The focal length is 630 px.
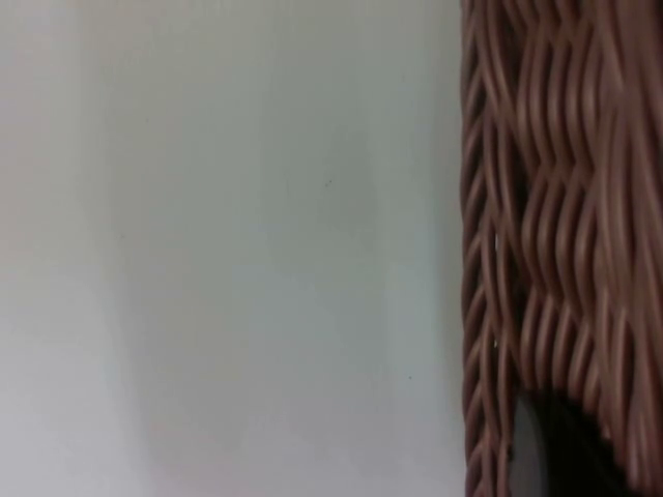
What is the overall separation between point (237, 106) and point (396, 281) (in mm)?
95

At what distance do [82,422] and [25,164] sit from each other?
0.09 meters

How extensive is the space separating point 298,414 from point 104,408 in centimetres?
7.4

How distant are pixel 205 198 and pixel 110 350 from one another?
0.212 ft

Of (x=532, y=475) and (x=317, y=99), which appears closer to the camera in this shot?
(x=532, y=475)

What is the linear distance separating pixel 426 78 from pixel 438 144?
27 millimetres

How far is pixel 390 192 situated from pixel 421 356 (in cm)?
7.2

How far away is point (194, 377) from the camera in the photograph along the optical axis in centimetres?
24.1

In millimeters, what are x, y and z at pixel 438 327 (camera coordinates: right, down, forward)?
(45, 29, 274)

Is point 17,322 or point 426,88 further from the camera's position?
point 426,88

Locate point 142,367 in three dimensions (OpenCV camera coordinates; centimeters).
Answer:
(-7.1, 3.9, 23.4)

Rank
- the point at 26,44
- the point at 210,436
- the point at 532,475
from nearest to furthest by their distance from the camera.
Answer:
the point at 532,475 → the point at 26,44 → the point at 210,436

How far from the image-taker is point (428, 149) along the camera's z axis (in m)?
0.27

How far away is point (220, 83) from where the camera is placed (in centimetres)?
23.4

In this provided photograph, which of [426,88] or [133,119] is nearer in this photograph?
[133,119]

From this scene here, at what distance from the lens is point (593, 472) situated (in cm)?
11.1

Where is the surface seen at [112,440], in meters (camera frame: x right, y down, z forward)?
(-0.081, 0.066, 0.233)

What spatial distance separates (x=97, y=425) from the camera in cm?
23.1

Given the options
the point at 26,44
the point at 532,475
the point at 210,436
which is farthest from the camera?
the point at 210,436

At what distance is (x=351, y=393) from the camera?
263 millimetres

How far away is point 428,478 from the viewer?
0.916 feet

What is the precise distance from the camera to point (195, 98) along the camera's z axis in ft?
0.76

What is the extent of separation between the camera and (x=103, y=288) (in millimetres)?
227
